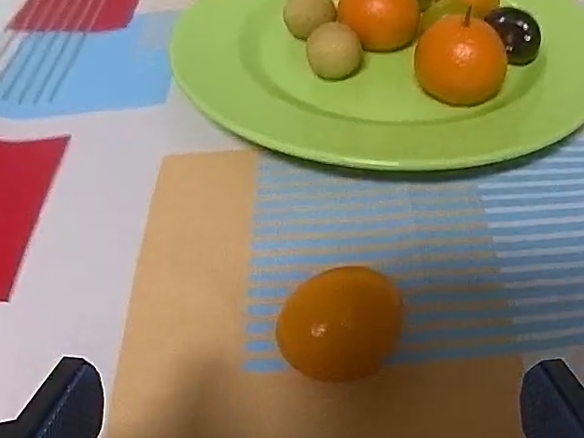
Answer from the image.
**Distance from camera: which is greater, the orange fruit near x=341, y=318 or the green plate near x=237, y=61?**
The green plate lies farther out.

